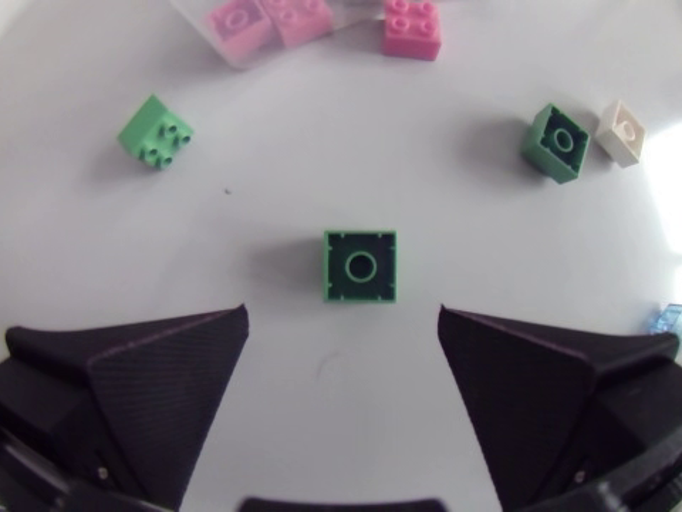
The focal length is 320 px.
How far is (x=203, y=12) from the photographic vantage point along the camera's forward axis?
10.7 centimetres

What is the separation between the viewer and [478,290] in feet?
0.516

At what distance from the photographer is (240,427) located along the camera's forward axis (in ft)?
0.531

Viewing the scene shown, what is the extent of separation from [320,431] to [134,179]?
0.604 feet

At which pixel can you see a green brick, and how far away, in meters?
(360, 268), 0.136 meters

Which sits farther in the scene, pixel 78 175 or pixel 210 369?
pixel 78 175

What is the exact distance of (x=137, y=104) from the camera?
0.166m

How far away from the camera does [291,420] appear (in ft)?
0.527

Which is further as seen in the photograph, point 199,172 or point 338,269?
point 199,172

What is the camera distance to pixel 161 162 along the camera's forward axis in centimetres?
15.5

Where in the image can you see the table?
(185,256)

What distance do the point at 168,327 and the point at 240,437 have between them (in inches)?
5.06

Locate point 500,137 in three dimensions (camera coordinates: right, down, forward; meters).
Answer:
(0.091, -0.066, 0.157)

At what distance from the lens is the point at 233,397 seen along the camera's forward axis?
0.162m

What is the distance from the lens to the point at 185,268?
0.164 meters

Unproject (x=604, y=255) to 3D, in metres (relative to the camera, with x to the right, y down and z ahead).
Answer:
(0.166, 0.003, 0.154)

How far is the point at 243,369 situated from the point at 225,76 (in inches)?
6.70

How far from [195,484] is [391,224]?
8.41 inches

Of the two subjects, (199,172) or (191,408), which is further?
(199,172)
